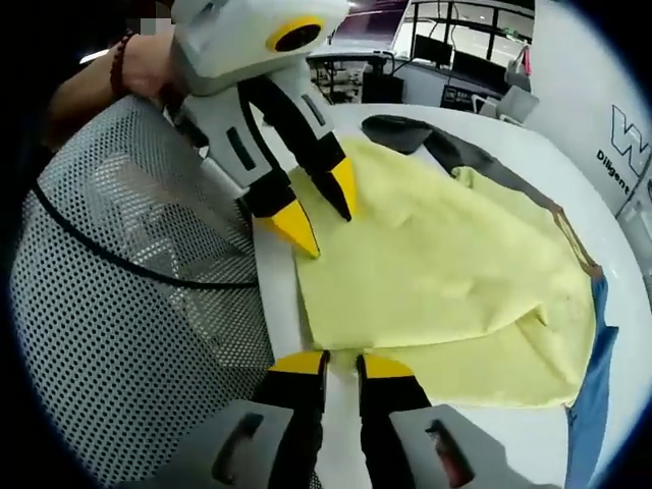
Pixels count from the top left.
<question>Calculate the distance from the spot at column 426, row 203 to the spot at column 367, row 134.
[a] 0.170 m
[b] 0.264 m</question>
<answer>[a]</answer>
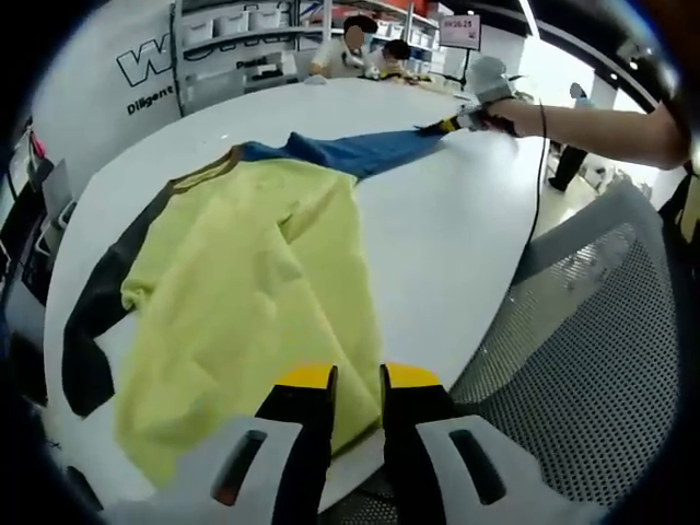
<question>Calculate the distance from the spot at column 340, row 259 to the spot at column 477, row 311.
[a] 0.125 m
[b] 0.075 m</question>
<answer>[a]</answer>
